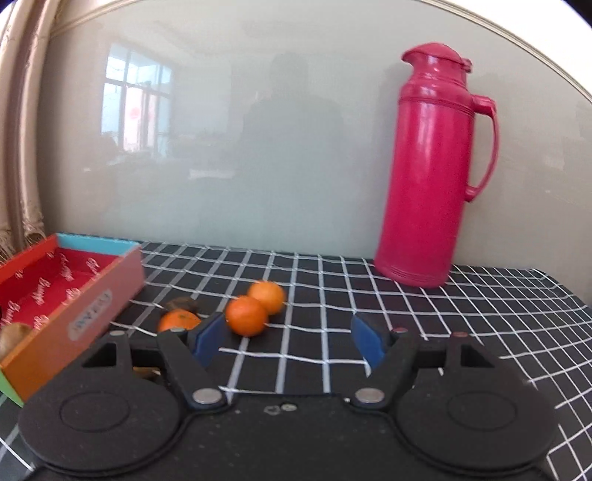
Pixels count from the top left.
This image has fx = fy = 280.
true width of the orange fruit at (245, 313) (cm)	4.0
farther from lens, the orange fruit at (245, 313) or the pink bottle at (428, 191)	pink bottle
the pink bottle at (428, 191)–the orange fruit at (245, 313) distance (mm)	300
